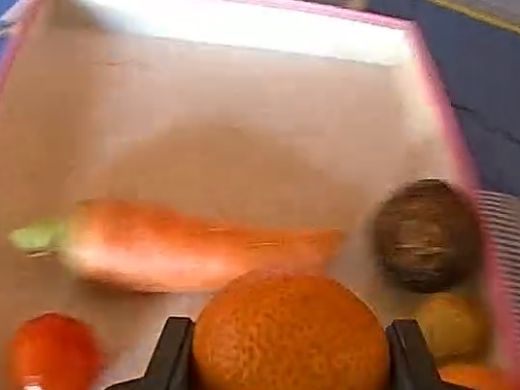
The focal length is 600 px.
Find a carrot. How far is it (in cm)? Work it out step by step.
Location: (177, 254)
Opposite edges: (168, 293), (180, 211)
Size in the image = √((180 − 168)² + (293 − 211)²) = 83 px
Actual size ≈ 2.7 cm
Distance from the camera = focal length × actual size ÷ size in the image = 600 × 2.7 ÷ 83 = 19.5 cm
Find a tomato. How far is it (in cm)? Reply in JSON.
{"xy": [53, 361], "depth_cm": 15.8}
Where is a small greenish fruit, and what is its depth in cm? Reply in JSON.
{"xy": [453, 325], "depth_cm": 19.7}
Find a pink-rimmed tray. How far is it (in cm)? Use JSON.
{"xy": [217, 6], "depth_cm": 28.2}
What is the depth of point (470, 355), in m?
0.20
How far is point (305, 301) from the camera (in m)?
0.11
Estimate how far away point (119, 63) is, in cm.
27.4
